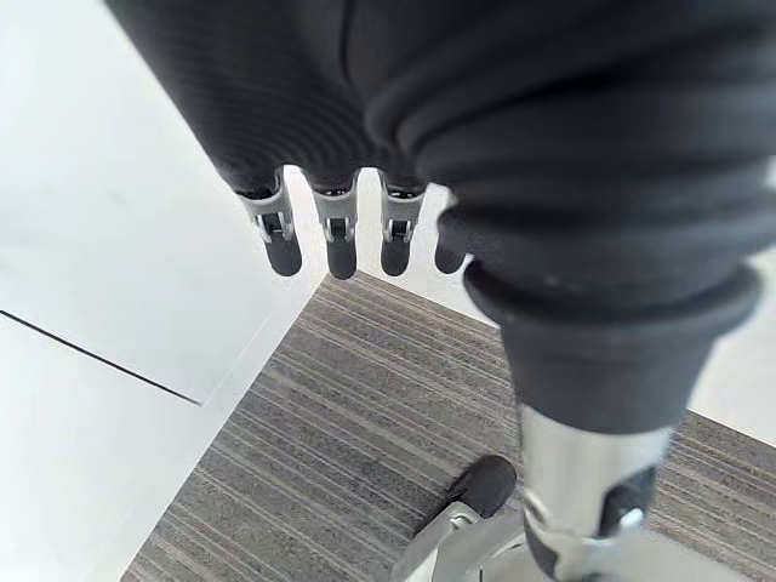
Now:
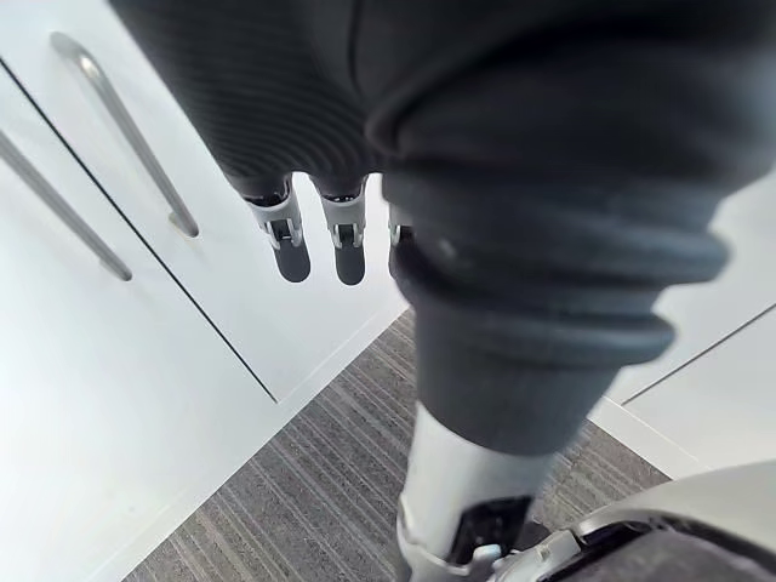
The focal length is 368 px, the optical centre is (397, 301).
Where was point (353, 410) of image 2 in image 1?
[292, 390]
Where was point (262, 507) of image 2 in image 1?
[218, 512]
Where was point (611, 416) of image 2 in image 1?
hidden
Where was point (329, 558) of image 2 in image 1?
[298, 542]
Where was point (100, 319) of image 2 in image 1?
out of view
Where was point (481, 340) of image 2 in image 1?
on the gripper
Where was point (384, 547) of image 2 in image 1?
[351, 515]
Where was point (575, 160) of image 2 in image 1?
on the gripper
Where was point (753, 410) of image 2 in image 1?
hidden
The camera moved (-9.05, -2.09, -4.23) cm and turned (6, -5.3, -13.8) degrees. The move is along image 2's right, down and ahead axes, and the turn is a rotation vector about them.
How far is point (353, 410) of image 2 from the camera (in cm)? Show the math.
Match in image 1: (292, 390)
Lens distortion: small
With the camera's turn undone = (292, 390) rotated by (-6, 5.3, 13.8) degrees = (303, 405)
Parallax in x = 303 − 353 = -50 px
Pixels from centre = 303 − 397 = -94 px
Depth = (focal length × move right − pixels from centre × move ahead) / parallax = (368 × (-9.05) − (-94) × (-4.23)) / (-50) = (-3330.4 − 397.62) / (-50) = -3728.02 / (-50) = 74.6 cm
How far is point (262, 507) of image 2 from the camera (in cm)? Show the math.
Match in image 1: (218, 512)
Lens distortion: small
With the camera's turn undone = (218, 512) rotated by (-6, 5.3, 13.8) degrees = (199, 508)
Parallax in x = 199 − 262 = -63 px
Pixels from centre = 199 − 397 = -198 px
Depth = (focal length × move right − pixels from centre × move ahead) / parallax = (368 × (-9.05) − (-198) × (-4.23)) / (-63) = (-3330.4 − 837.54) / (-63) = -4167.94 / (-63) = 66.2 cm
